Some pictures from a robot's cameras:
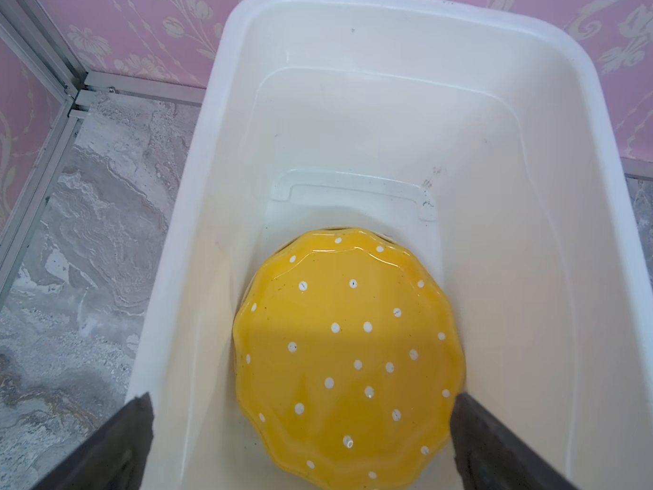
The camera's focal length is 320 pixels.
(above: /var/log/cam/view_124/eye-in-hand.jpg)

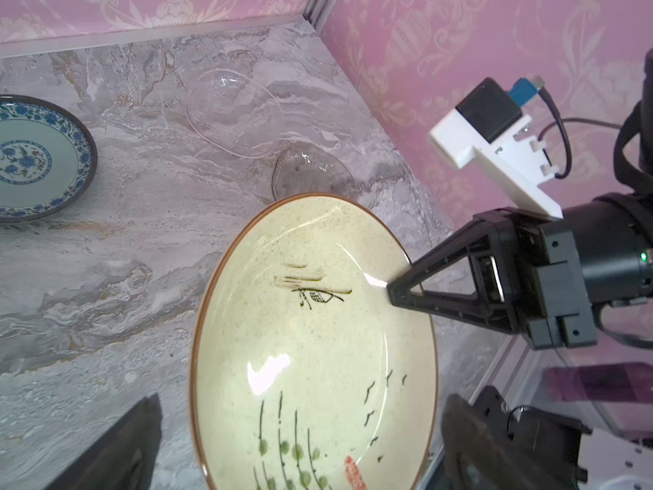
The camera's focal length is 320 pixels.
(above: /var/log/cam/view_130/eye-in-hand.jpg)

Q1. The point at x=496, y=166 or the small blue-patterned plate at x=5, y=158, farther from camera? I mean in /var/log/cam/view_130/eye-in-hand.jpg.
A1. The small blue-patterned plate at x=5, y=158 is deeper.

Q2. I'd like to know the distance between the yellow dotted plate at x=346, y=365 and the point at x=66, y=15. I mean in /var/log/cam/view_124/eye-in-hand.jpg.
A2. I get 0.449 m.

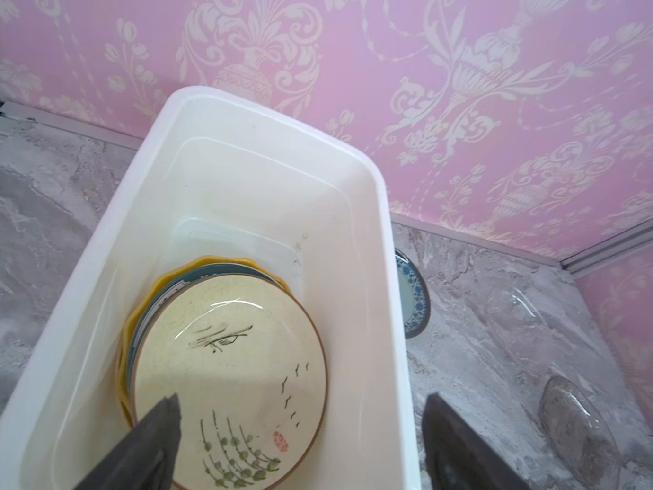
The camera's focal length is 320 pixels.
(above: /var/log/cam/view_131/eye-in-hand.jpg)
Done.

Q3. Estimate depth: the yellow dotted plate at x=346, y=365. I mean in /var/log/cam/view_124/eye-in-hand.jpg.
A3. I'd estimate 0.235 m.

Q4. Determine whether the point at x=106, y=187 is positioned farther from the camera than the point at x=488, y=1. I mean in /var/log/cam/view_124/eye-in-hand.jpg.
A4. Yes

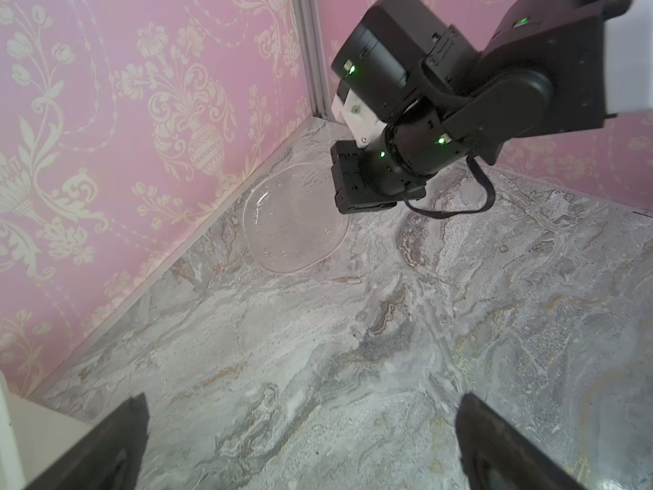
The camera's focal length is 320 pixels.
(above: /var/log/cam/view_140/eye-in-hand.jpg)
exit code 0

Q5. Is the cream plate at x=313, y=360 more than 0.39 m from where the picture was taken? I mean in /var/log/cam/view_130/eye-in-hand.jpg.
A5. No

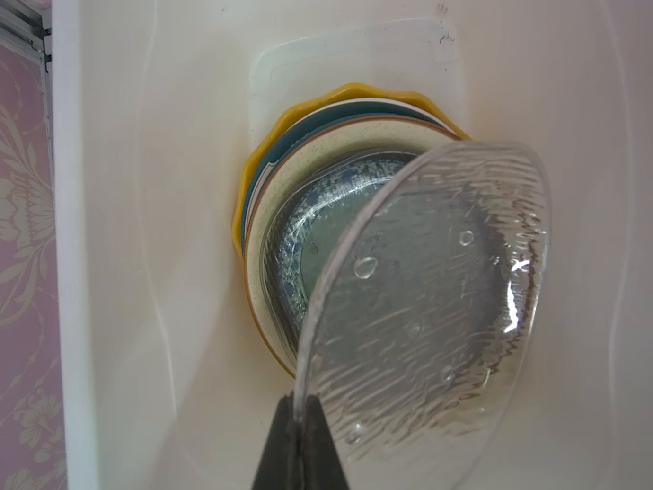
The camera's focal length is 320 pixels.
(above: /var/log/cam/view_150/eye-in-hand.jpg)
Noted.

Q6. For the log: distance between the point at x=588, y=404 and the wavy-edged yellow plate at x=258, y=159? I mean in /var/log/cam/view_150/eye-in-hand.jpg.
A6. Estimated: 0.229 m.

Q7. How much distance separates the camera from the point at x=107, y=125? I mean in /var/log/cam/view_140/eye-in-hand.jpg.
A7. That's 0.445 m.

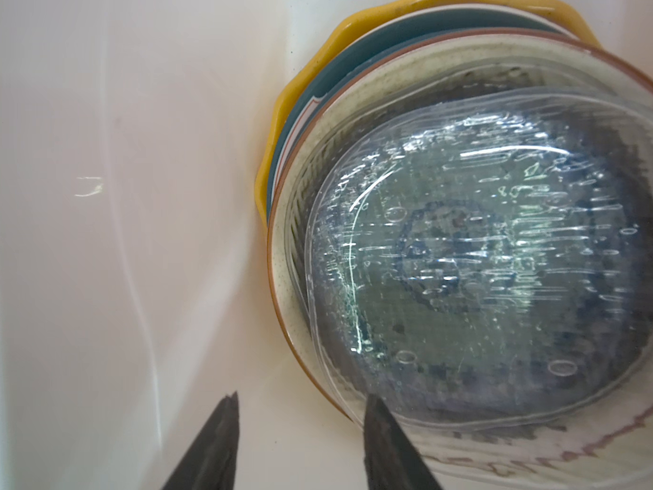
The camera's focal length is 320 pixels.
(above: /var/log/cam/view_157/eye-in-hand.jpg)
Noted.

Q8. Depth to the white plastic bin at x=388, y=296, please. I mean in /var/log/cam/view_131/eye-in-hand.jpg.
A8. It's 0.277 m away.

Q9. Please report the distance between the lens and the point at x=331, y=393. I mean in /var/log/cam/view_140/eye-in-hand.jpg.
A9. Looks like 0.435 m.

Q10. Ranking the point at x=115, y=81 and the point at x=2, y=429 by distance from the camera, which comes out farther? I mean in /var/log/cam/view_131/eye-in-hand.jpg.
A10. The point at x=115, y=81, I'd say.

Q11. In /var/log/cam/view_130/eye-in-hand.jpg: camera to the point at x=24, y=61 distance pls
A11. It's about 0.362 m away.

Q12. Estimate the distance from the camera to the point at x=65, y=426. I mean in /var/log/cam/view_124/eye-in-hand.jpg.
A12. Approximately 0.266 m.

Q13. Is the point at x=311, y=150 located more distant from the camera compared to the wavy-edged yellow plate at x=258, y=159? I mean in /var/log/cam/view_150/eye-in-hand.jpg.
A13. No

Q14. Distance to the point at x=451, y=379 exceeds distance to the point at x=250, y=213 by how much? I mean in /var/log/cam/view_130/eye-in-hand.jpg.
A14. I'd say 0.072 m.

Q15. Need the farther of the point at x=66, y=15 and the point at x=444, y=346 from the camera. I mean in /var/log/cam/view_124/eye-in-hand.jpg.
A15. Looks like the point at x=66, y=15.

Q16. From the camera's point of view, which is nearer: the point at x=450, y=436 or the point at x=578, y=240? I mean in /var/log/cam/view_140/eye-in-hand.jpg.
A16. The point at x=450, y=436.

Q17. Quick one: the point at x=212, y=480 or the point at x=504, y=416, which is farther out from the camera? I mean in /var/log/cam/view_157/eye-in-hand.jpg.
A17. The point at x=504, y=416, it's more distant.

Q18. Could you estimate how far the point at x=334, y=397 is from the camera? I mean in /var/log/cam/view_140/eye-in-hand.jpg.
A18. Depth: 0.433 m.

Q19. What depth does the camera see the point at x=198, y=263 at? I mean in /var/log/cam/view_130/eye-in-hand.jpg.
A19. That's 0.387 m.

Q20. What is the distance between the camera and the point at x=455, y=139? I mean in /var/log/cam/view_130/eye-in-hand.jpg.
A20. Close to 0.203 m.

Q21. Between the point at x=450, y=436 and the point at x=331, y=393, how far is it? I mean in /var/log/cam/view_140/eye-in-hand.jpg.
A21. They're about 0.145 m apart.

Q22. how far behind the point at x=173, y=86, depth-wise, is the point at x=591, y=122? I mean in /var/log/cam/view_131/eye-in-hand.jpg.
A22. Around 0.103 m deeper.

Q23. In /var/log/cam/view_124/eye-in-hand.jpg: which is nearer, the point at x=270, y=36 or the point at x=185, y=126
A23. The point at x=270, y=36 is in front.

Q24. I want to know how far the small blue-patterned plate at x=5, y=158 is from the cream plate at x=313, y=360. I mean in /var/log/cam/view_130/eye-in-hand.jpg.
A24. Estimated: 0.397 m.

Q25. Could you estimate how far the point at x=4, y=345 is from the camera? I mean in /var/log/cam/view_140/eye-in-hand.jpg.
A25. It's roughly 0.449 m from the lens.

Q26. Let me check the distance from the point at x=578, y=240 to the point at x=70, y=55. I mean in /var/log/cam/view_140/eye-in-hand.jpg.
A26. Around 0.749 m.

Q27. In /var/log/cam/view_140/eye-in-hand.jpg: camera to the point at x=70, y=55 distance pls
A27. About 0.377 m.

